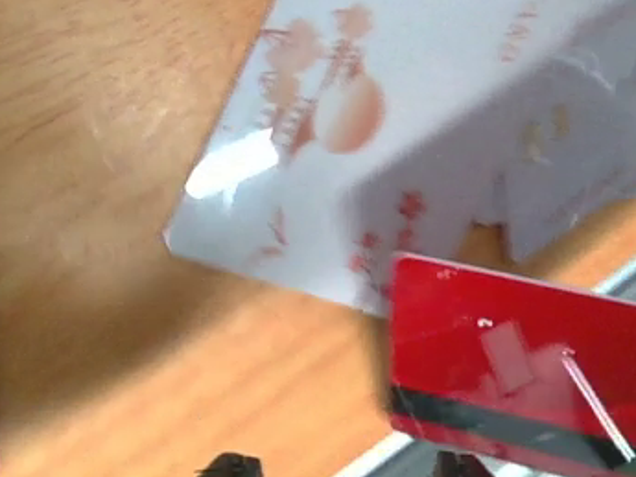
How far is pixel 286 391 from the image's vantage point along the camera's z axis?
0.129 meters

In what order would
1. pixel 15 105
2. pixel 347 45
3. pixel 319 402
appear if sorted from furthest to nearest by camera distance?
pixel 319 402, pixel 347 45, pixel 15 105

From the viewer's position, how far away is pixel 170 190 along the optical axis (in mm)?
100

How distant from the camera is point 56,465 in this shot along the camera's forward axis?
0.355 ft

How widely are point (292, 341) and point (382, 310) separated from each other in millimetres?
18

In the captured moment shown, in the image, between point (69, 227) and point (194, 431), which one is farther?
point (194, 431)

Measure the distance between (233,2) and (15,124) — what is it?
0.031 meters

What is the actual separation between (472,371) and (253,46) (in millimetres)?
68

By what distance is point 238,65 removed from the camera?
9.7 cm

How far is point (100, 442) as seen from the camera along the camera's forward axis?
111 mm

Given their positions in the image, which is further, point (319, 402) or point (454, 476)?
point (319, 402)

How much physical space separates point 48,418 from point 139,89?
49mm

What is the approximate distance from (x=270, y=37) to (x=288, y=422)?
0.070 metres

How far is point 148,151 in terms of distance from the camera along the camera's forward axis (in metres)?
0.096

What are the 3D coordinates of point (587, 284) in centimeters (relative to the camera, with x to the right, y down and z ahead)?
(6.5, 1.1, 17.1)

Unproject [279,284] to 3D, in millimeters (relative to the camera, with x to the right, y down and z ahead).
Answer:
(-6, 7, 116)

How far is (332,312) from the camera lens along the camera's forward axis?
5.01 inches

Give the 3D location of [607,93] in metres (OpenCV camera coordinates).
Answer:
(0.058, -0.029, 0.142)

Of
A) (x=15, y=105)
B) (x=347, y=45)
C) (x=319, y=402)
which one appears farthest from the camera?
(x=319, y=402)

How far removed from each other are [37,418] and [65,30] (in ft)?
0.179

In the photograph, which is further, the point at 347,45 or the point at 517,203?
the point at 517,203

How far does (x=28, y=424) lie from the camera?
10.3cm

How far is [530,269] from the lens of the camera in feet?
0.505
